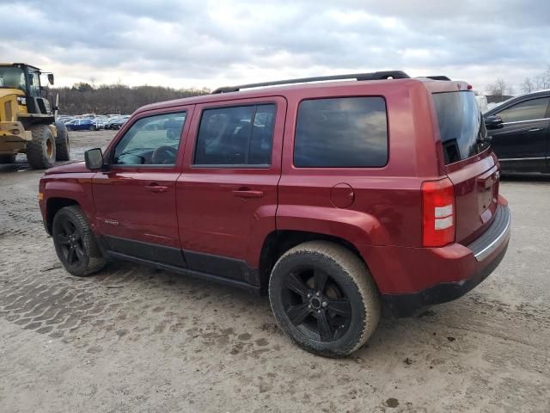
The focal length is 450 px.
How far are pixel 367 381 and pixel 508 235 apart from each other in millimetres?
1489

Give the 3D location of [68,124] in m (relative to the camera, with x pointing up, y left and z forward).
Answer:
(9.45, 23.79, 51.84)

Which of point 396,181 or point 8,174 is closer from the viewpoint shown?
point 396,181

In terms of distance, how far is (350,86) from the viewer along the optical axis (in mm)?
2855

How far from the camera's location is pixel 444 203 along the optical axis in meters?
2.52

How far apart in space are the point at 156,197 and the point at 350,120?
1.81m

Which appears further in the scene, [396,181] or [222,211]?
[222,211]

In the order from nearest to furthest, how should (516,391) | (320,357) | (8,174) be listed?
(516,391), (320,357), (8,174)

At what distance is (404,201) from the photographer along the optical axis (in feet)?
8.32

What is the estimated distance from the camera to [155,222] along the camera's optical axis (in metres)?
3.85

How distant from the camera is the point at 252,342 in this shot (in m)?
3.26

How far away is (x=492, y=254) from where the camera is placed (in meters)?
2.88

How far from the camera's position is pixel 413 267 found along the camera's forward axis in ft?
8.52

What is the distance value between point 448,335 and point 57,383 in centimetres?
263

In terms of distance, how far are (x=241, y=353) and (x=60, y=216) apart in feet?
9.17

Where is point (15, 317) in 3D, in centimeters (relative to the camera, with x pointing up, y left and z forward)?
(-93, 220, 381)

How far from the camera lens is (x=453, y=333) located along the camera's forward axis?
3.20 metres

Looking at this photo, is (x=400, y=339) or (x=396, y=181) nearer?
(x=396, y=181)

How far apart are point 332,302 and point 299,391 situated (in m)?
0.59

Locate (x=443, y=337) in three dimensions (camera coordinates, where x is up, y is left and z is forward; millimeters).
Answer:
(-919, -1178, 3158)

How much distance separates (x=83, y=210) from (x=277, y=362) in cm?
271

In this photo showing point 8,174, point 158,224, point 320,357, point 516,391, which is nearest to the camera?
point 516,391

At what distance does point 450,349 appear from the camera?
3.00 metres
